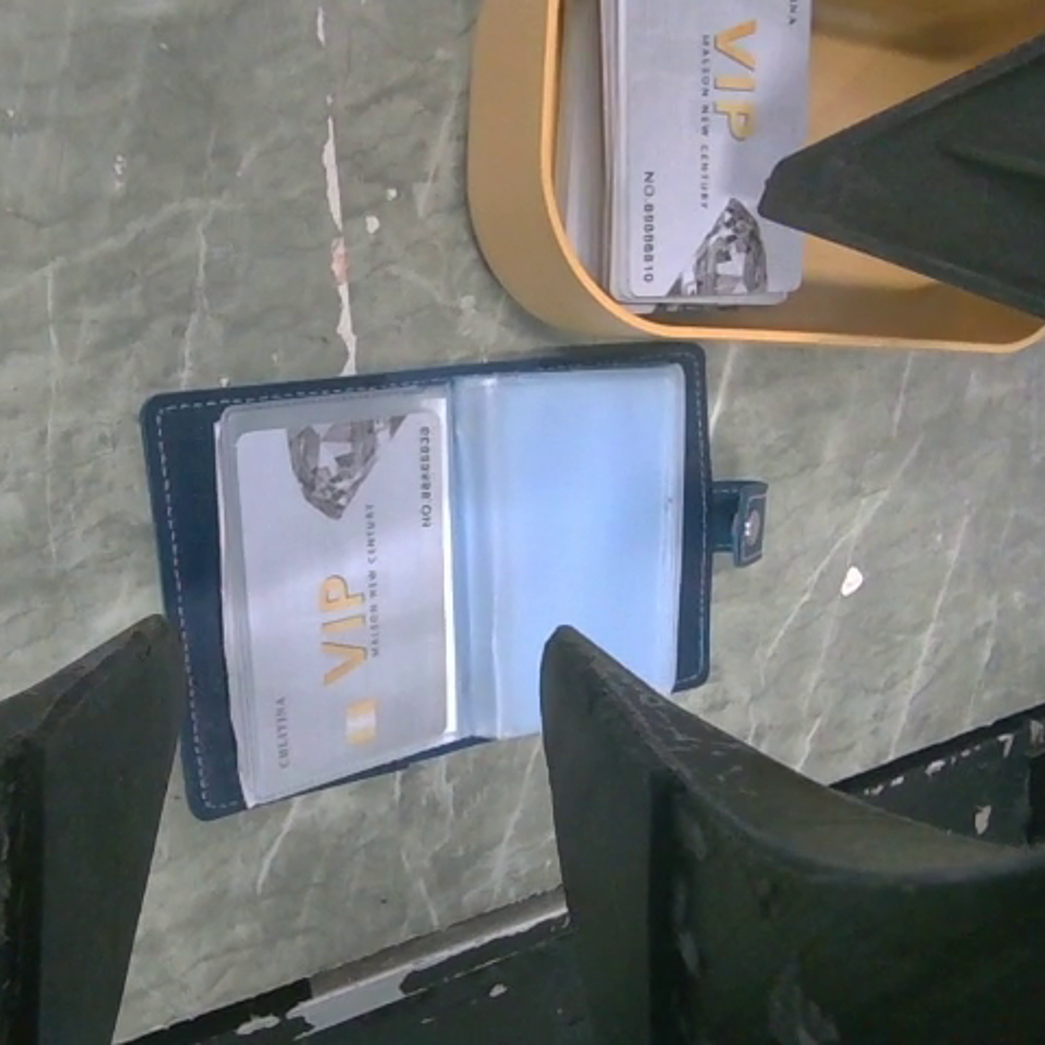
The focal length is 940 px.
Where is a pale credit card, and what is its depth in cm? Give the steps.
Location: (334, 466)
Opposite edges: (330, 402), (345, 776)
Size in pixels = sqrt((345 - 330)^2 + (776 - 402)^2) = 374 px
Actual size ≈ 9.2 cm
Depth = focal length * actual size / size in pixels = 940 * 9.2 / 374 = 23.1 cm
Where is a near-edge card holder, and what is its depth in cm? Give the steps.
Location: (595, 517)
Opposite edges: (442, 368), (486, 739)
Size in pixels = sqrt((486 - 442)^2 + (739 - 368)^2) = 374 px
Actual size ≈ 9.8 cm
Depth = focal length * actual size / size in pixels = 940 * 9.8 / 374 = 24.6 cm
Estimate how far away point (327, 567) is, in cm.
22.1
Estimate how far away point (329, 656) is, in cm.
22.5
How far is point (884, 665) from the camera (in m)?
0.329
